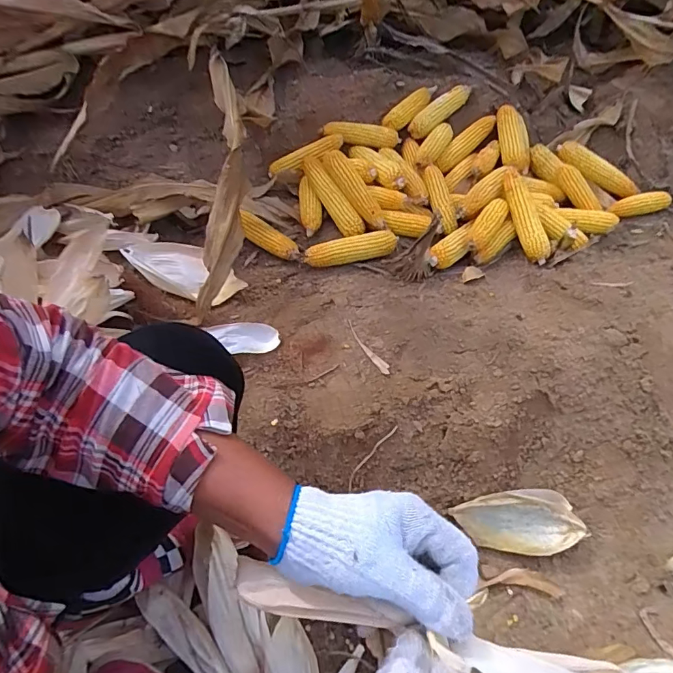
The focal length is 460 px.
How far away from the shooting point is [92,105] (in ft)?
3.31

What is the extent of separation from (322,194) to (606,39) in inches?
44.25

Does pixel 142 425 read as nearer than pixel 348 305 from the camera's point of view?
Yes

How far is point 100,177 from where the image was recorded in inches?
41.31

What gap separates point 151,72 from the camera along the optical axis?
1.05 m

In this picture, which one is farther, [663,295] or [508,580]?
[663,295]

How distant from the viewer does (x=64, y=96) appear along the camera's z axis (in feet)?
3.32

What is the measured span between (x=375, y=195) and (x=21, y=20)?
0.79 metres

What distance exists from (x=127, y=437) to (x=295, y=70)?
109.4 cm

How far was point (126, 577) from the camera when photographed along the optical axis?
552mm

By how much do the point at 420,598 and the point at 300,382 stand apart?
0.50 meters

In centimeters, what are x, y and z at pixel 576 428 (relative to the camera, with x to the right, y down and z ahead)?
(41.8, 15.9, 79.5)

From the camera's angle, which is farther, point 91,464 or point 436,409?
point 436,409

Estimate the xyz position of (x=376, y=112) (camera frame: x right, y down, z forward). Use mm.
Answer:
(102, -571, 1165)

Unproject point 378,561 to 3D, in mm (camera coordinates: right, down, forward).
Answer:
(25, 134, 272)

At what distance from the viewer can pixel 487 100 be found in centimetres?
118.0

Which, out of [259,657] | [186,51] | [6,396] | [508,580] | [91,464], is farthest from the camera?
[186,51]

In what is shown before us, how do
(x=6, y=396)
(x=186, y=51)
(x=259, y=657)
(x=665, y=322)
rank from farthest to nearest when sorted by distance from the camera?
(x=186, y=51) > (x=665, y=322) > (x=259, y=657) > (x=6, y=396)

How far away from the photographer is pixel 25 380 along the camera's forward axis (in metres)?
0.28

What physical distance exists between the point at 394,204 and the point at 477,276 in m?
0.24

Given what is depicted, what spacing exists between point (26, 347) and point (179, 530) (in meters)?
0.44

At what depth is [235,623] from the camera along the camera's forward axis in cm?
61.4

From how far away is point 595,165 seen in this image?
1.14 m
